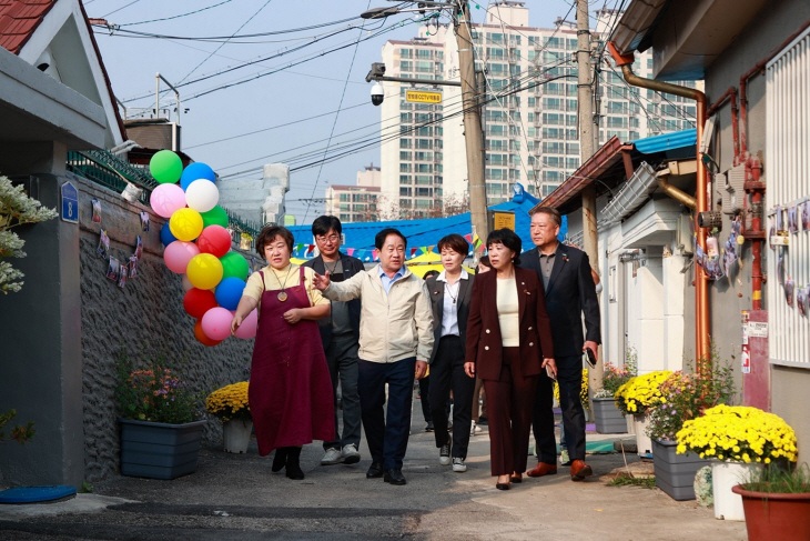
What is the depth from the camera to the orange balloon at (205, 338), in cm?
937.1
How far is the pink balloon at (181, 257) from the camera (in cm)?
911.7
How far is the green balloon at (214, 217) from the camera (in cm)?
954.7
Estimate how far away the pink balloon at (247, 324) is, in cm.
939.1
